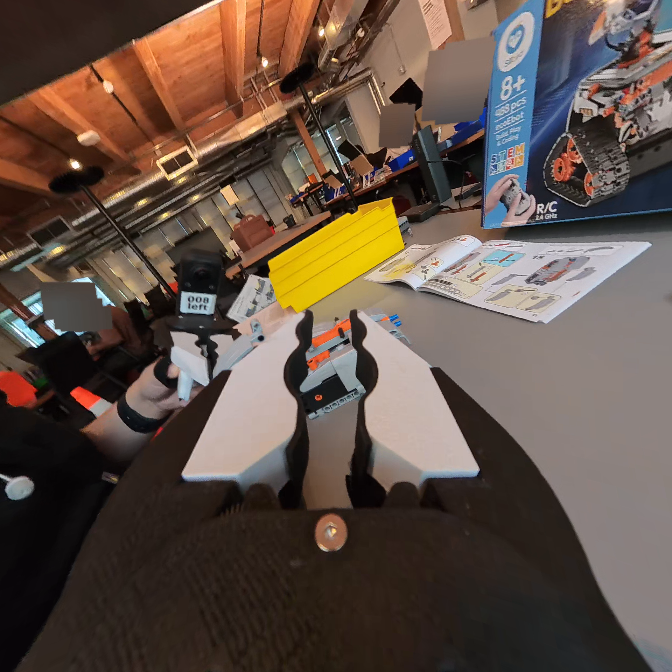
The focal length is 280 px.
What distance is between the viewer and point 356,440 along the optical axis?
0.753 ft

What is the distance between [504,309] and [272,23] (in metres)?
6.569

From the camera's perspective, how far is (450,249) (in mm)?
417

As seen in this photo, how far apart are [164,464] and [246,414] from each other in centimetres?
2.1

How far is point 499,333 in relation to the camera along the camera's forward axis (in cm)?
24.5

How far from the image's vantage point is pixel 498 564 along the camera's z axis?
0.046m

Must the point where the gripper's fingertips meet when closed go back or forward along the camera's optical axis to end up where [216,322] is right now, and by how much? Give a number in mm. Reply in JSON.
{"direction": "forward", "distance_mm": 206}

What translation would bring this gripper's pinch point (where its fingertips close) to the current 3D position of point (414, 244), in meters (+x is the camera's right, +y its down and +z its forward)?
(0.165, -0.177, 0.430)

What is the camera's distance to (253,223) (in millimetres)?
2800

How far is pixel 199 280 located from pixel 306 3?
5956 millimetres

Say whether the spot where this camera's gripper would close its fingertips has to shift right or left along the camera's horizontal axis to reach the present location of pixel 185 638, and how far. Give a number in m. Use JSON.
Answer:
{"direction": "left", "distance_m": 0.019}

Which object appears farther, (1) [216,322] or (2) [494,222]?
(2) [494,222]

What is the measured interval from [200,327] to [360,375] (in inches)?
10.86

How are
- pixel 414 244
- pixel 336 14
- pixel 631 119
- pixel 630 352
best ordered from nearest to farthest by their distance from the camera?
pixel 630 352 < pixel 631 119 < pixel 414 244 < pixel 336 14

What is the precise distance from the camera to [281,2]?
4211 millimetres

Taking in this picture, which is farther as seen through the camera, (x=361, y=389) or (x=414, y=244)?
(x=414, y=244)

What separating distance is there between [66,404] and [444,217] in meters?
2.479

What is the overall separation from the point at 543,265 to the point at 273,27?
6606 mm

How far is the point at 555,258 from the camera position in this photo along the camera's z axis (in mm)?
292

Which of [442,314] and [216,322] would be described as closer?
[442,314]

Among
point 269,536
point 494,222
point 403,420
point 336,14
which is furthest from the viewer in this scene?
point 336,14

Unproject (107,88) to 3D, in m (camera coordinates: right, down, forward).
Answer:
(-2.861, -3.102, 3.537)

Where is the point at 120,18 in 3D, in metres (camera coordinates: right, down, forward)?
(-1.545, -2.282, 2.025)

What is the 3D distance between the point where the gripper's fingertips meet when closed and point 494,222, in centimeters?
34.6

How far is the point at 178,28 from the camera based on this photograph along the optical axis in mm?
3502

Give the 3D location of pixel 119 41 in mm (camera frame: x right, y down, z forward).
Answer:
(-1579, -2151, 2057)

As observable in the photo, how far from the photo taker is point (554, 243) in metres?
0.321
